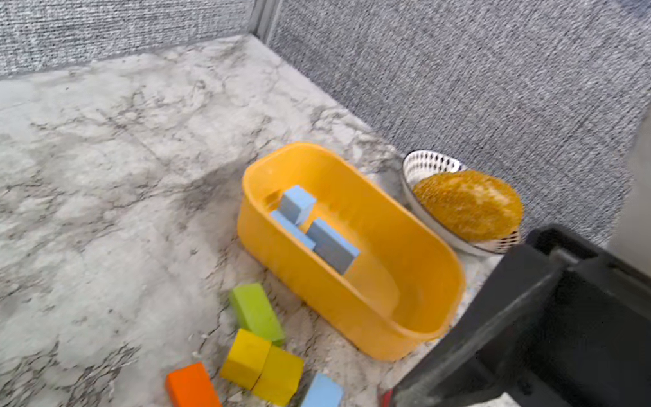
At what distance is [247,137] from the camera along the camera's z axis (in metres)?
0.572

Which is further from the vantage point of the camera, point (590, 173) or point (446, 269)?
point (590, 173)

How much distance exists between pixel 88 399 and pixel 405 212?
0.355m

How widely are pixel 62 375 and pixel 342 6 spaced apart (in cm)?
70.8

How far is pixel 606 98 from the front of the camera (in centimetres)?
67.3

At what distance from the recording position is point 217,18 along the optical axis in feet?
2.491

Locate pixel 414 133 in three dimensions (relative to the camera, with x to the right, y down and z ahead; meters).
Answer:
(0.160, -0.112, 0.814)

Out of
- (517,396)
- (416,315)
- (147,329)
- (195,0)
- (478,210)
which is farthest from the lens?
(195,0)

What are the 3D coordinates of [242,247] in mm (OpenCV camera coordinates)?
(-85, 44, 436)

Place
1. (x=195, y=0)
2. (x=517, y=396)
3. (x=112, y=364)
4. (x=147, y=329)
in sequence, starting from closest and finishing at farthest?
(x=517, y=396), (x=112, y=364), (x=147, y=329), (x=195, y=0)

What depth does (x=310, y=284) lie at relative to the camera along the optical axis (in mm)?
395

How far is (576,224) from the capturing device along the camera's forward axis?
0.740 meters

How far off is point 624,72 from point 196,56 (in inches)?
23.93

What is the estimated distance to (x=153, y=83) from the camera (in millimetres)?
562

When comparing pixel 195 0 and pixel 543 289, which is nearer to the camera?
pixel 543 289

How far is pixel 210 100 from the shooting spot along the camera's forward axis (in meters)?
0.593

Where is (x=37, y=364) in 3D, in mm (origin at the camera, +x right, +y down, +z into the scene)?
(-198, 104, 275)

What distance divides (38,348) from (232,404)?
14.3 centimetres

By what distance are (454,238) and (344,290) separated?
0.791 feet

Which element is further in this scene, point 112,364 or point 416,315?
point 416,315

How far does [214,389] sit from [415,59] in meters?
0.633

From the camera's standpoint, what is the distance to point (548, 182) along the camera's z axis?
74.0 cm

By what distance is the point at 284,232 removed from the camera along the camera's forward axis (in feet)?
1.249
